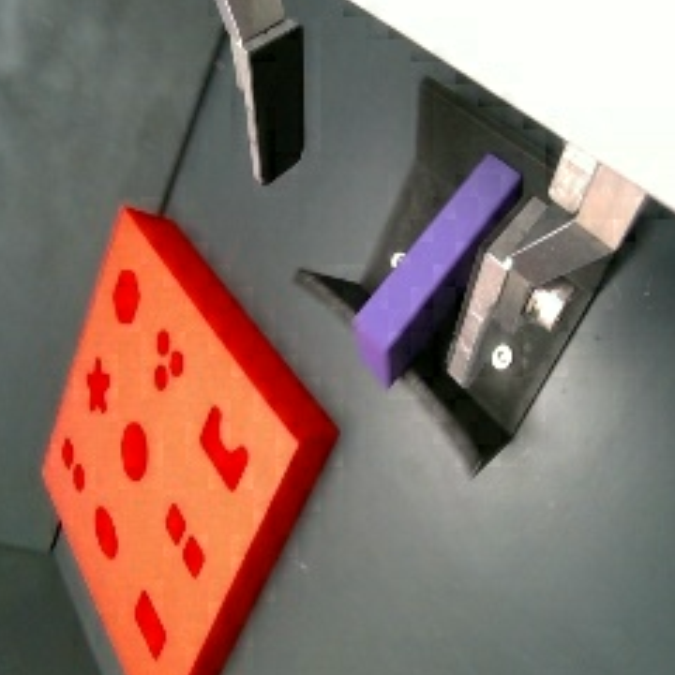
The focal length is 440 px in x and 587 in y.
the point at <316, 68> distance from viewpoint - 326mm.
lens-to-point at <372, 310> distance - 202mm.
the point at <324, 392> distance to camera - 318mm.
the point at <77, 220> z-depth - 399mm.
